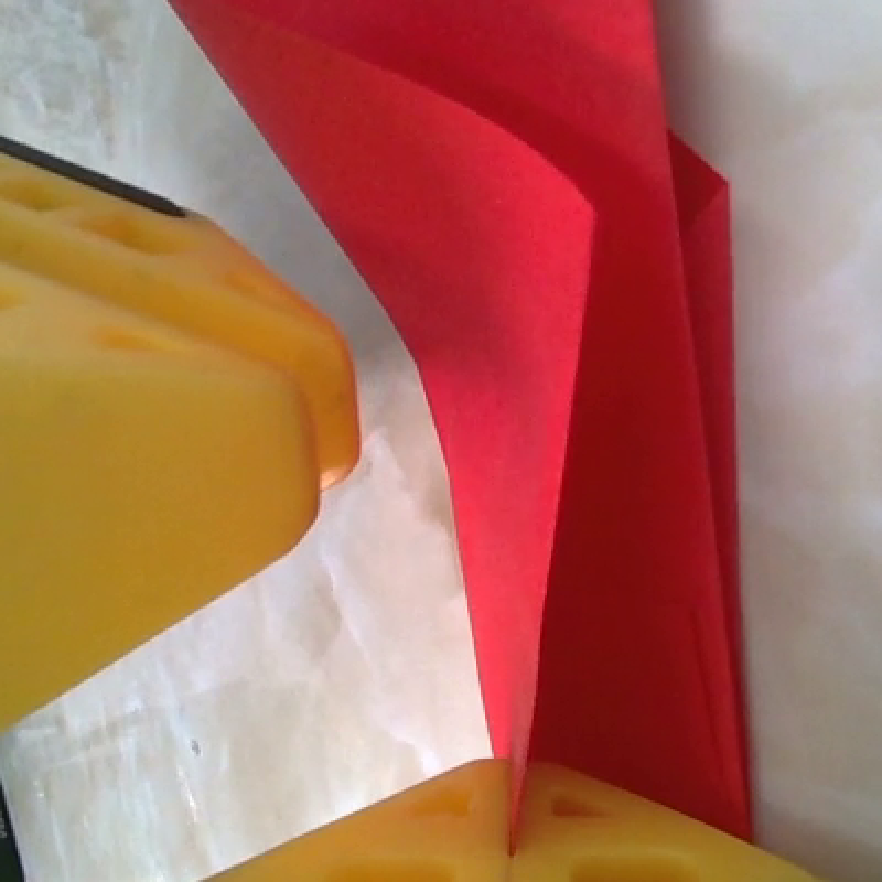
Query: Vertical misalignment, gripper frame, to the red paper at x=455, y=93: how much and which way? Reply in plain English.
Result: The gripper's vertical error to the red paper, expressed in its own frame, is 0.069 m up.
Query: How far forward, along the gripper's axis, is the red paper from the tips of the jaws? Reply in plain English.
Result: The fingertips would draw level with the red paper after a forward move of 0.036 m.
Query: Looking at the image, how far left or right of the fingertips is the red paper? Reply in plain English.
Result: The lateral move that lines the hand up with the red paper is 0.007 m to the left.
